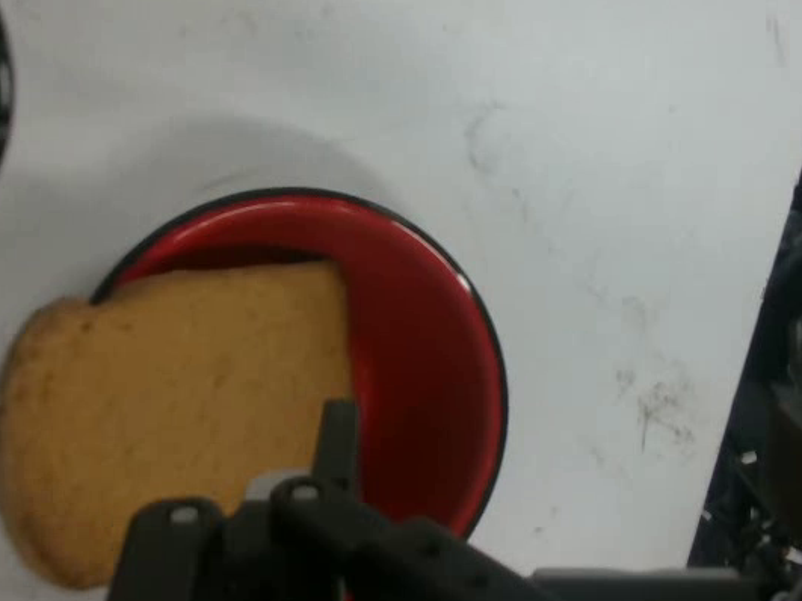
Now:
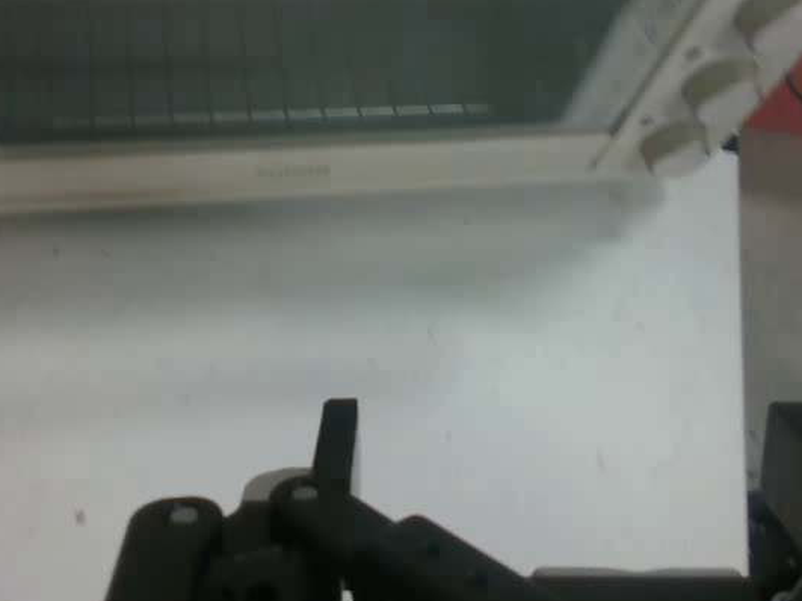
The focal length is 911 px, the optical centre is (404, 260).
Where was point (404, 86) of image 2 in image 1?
out of view
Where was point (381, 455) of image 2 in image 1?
out of view
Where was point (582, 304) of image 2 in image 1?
out of view
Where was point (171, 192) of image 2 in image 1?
out of view
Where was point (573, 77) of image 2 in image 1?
out of view
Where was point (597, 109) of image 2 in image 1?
out of view
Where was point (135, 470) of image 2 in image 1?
out of view
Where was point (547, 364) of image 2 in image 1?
out of view
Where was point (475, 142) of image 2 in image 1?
out of view
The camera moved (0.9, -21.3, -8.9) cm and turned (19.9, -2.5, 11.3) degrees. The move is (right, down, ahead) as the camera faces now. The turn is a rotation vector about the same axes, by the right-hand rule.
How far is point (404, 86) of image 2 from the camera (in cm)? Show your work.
Same point in image 1: out of view, so can't triangulate
Depth: about 52.8 cm
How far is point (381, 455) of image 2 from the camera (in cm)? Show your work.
Same point in image 1: out of view, so can't triangulate
Depth: about 53.4 cm
